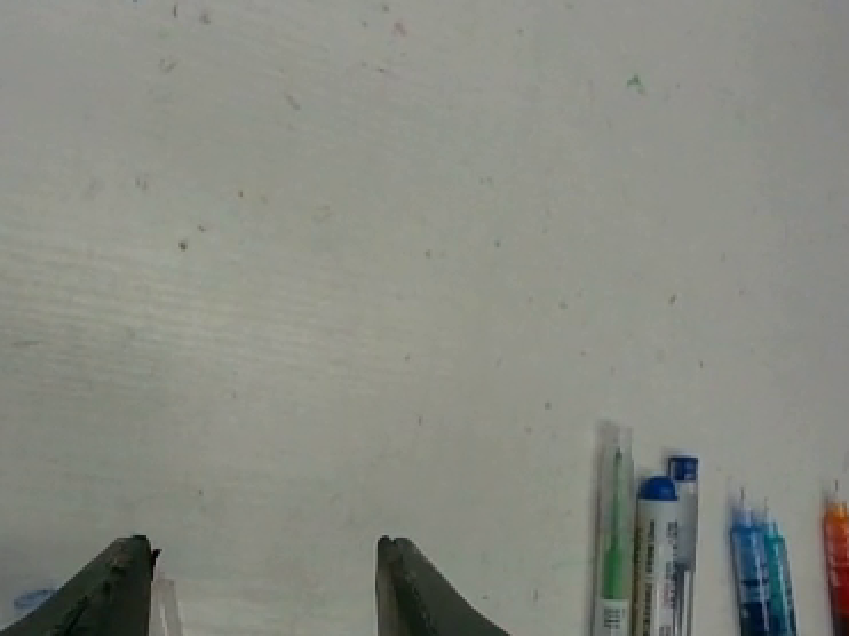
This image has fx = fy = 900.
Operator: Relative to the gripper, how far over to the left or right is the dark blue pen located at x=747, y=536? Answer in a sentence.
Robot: The side-to-side move that centers the gripper on the dark blue pen located at x=747, y=536 is 14.9 cm to the right.
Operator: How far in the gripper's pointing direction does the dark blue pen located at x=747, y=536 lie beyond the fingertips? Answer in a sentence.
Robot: The forward offset of the dark blue pen located at x=747, y=536 from the gripper's fingertips along the tool axis is 8.2 cm.
